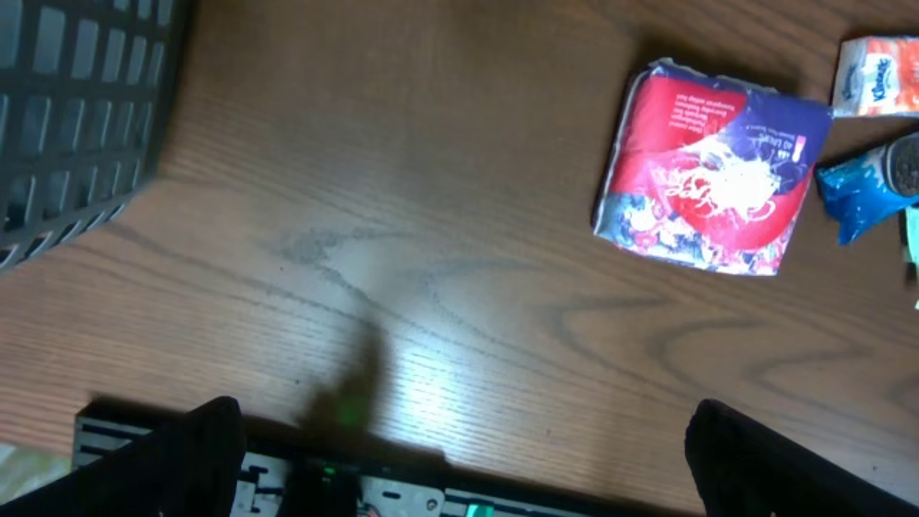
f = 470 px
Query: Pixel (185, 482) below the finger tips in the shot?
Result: yes
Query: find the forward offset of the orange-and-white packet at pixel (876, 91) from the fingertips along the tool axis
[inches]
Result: 10.7in
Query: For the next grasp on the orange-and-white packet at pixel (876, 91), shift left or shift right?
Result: right
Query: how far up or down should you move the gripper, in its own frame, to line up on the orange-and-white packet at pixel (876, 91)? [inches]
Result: up: 1.4in
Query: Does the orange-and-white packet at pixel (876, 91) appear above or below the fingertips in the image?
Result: above
